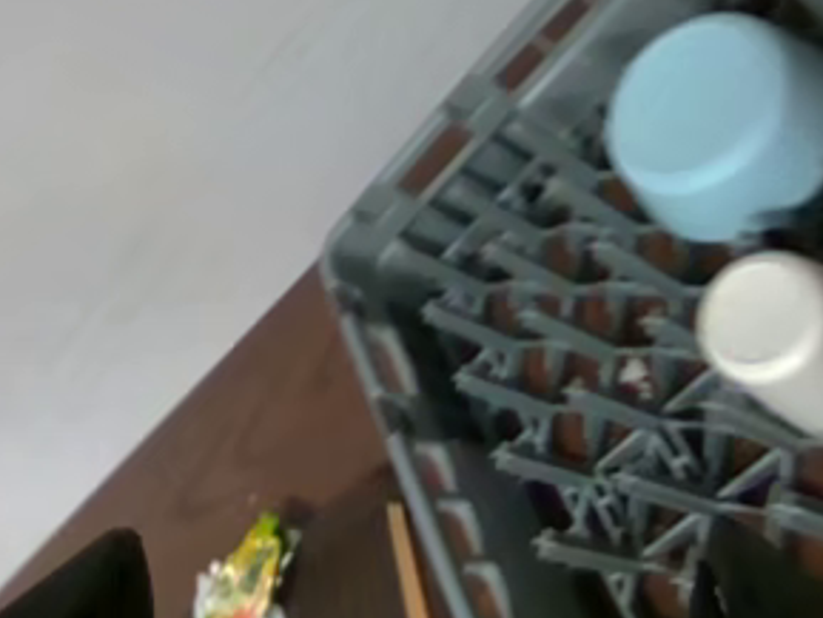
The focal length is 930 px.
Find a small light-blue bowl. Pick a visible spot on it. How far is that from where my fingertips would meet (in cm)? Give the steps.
Where the fingertips would meet: pixel (405, 603), depth ~ 9.5 cm
Small light-blue bowl: pixel (730, 115), depth ~ 43.3 cm
Forward = object depth - fingertip depth = 43.3 - 9.5 = 33.8 cm
Right of the fingertips ~ 15.2 cm
Down from the fingertips ~ -10.4 cm
Total distance = sqrt(forward**2 + right**2 + down**2) = sqrt(33.8**2 + 15.2**2 + (-10.4)**2) = 38.5 cm
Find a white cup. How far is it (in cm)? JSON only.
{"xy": [818, 343], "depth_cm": 36.0}
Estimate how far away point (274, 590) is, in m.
0.677
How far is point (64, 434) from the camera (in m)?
0.875
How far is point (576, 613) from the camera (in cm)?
49.3
